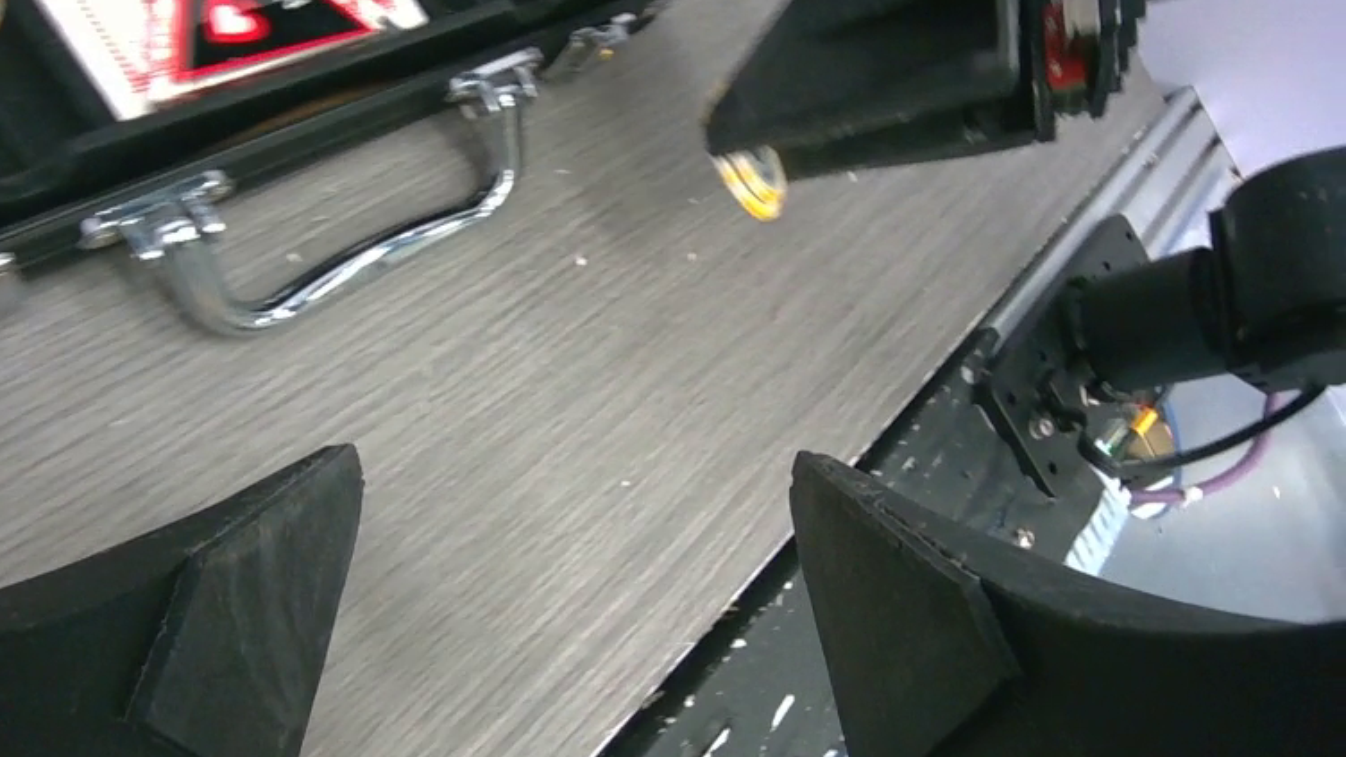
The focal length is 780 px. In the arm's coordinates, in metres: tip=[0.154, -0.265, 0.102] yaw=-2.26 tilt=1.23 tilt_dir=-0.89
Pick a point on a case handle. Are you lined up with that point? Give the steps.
Case handle: at (167, 224)
Spot straight below the gripper: (424, 522)
Gap right in the image: about -0.076 m
Gap up in the image: about 0.059 m
Image right, in the arm's axes = (cos(yaw), sin(yaw)) = (cos(-2.26), sin(-2.26)) = (-0.636, -0.772)
Image up, in the arm's axes = (-sin(yaw), cos(yaw)) = (0.772, -0.636)
Move = gap right * image right + gap up * image up = -0.076 * (-0.636, -0.772) + 0.059 * (0.772, -0.636) = (0.094, 0.021) m
New position = tip + move = (0.154, -0.265) + (0.094, 0.021) = (0.248, -0.244) m
Distance to move = sqrt(0.094^2 + 0.021^2) = 0.096 m
Lined up (within 0.02 m)? 0.096 >= 0.02, so no
